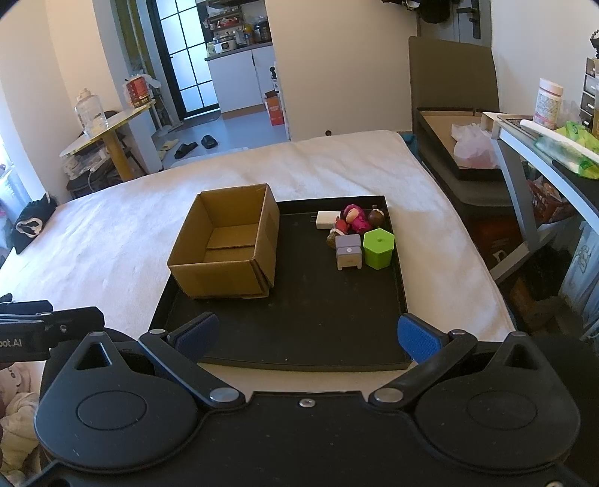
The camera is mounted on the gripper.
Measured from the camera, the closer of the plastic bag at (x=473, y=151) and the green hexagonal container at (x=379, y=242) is the green hexagonal container.
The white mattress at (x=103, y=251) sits 62.0 cm from the camera.
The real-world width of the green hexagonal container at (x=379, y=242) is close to 4.7 cm.
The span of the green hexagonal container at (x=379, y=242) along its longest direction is 6.7 cm.
